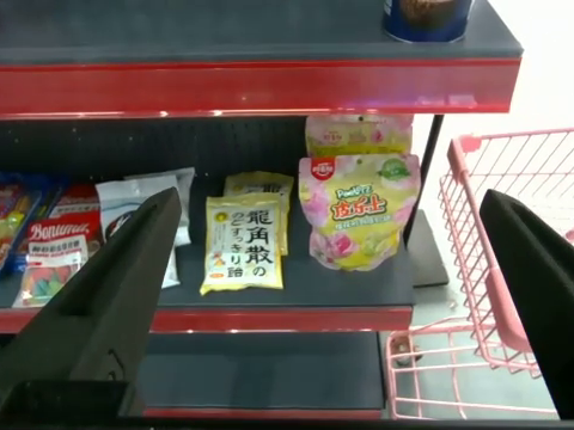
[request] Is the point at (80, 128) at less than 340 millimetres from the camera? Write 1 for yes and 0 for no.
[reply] 0
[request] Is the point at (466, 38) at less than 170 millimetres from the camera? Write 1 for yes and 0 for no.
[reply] 0
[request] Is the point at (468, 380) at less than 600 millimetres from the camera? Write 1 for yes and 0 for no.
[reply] 0
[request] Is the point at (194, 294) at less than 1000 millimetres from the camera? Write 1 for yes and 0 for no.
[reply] 1
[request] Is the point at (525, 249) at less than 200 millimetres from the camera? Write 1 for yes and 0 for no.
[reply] 1
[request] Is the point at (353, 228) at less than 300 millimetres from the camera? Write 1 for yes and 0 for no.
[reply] 0
